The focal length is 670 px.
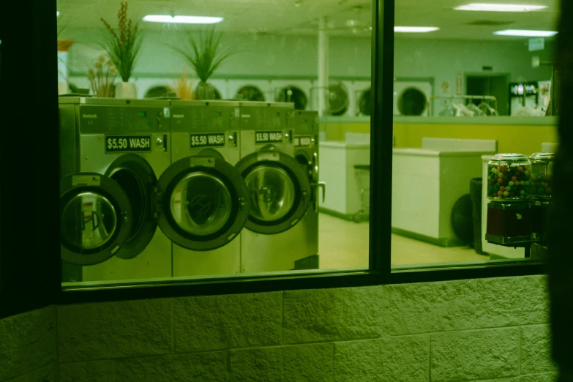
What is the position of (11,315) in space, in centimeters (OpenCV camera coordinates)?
(-100, 45, 243)

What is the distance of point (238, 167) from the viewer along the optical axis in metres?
4.48

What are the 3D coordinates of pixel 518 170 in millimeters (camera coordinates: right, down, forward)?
(1175, -102, 3396)

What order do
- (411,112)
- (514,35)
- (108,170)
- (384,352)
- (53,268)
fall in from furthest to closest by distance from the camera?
(411,112) → (514,35) → (108,170) → (384,352) → (53,268)

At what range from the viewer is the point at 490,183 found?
3455mm

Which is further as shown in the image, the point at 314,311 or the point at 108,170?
the point at 108,170

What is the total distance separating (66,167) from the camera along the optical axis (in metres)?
3.50

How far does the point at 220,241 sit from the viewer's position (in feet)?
13.0

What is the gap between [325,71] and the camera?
12.9m

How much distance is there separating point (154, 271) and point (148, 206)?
0.40 meters

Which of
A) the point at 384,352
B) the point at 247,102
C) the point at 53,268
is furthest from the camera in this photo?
the point at 247,102

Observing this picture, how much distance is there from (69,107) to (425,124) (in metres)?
5.07

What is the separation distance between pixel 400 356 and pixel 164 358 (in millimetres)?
1068

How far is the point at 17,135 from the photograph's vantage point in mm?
2451

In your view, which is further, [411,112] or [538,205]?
[411,112]

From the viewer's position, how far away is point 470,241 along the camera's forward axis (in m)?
4.28

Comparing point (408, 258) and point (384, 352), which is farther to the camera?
point (408, 258)

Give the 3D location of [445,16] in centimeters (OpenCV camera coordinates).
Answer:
(279, -307, 1179)

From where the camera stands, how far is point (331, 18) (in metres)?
11.4

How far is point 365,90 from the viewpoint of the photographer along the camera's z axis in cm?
1394

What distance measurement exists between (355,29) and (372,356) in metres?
9.76

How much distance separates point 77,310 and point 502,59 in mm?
11475

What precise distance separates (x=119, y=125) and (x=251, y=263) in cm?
138
